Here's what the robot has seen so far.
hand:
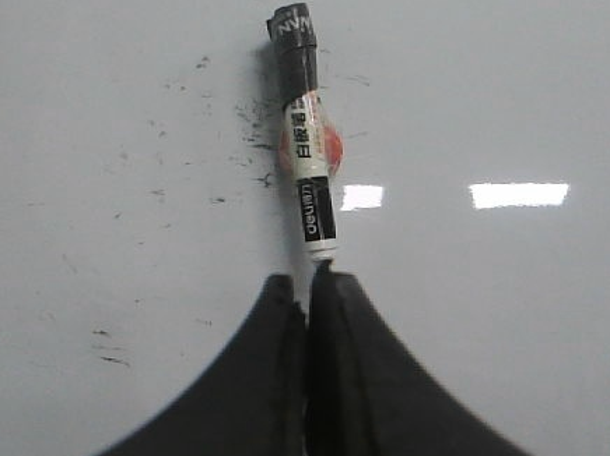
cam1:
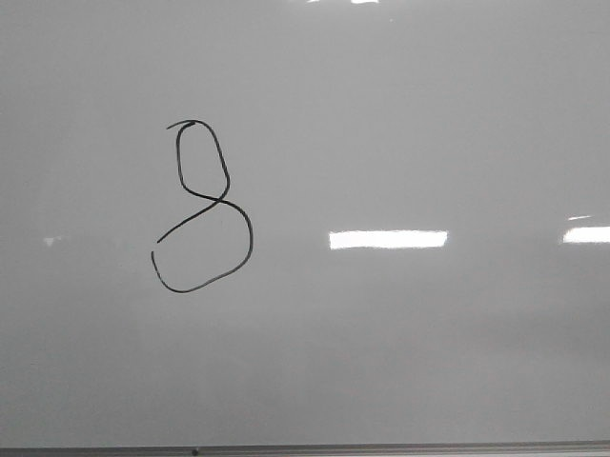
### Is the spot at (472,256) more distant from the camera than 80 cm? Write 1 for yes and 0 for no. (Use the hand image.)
0

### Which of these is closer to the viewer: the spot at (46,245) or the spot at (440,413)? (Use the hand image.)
spot at (440,413)

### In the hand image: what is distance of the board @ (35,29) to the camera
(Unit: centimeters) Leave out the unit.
32.8

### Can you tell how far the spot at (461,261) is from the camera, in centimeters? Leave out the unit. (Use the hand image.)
32.7

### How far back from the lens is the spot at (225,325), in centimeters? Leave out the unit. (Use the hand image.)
32.6

